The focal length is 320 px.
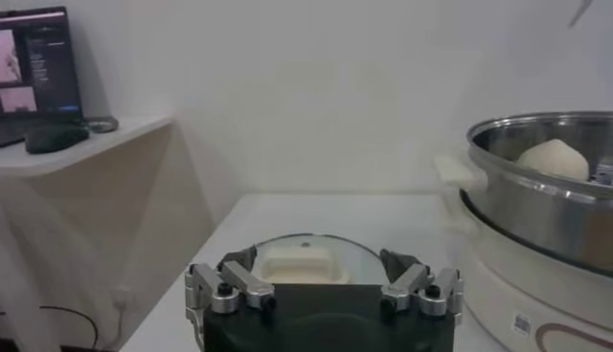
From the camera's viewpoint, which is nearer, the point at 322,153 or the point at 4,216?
the point at 322,153

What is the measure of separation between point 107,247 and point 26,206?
11.25 inches

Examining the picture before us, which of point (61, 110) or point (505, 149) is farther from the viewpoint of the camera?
point (61, 110)

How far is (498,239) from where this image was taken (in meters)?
0.308

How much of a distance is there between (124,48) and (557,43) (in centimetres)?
90.5

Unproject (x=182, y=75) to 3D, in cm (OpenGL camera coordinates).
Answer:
(-29.2, 23.9, -73.1)

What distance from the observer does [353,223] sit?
62.6cm

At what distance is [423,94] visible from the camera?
650 mm

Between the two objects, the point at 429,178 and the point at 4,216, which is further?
the point at 4,216

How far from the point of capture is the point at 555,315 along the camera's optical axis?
0.931 ft

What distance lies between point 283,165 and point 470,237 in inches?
19.44

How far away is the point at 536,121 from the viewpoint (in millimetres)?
418

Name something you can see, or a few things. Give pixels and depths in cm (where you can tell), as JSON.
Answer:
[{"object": "steamer", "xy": [536, 215], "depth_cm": 26.6}, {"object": "round glass lid", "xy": [306, 258]}]

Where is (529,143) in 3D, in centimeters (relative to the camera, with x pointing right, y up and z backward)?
(30.0, 4.5, -42.3)

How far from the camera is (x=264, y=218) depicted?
0.671m

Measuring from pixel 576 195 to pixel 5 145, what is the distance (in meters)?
0.879

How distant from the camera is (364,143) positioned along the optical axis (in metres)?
0.712

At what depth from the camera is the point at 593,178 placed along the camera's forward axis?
15.84 inches
